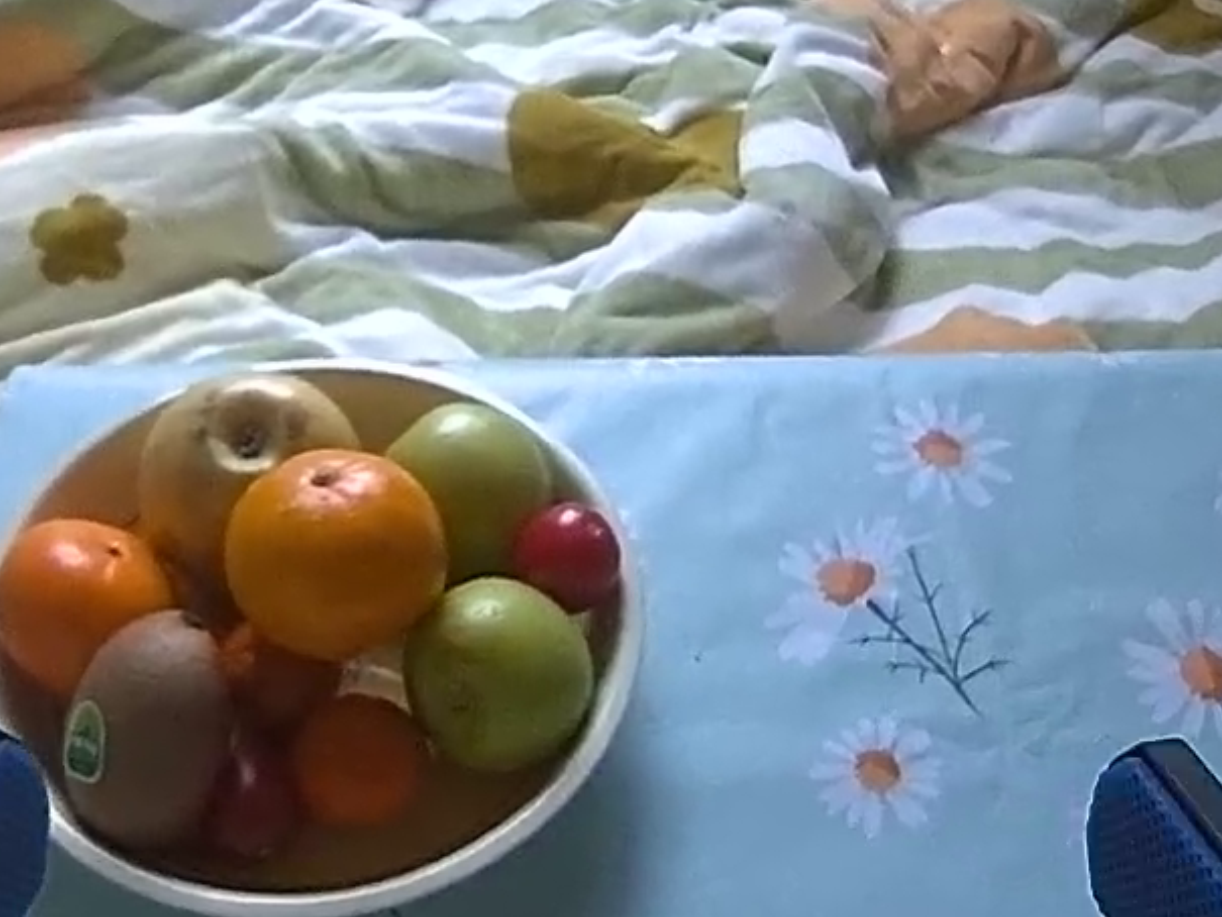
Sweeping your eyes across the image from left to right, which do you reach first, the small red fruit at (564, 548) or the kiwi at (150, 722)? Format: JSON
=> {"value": "the kiwi"}
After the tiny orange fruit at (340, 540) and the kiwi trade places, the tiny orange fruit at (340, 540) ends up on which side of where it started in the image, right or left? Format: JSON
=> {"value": "left"}
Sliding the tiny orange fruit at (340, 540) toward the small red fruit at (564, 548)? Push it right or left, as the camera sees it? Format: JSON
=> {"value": "right"}
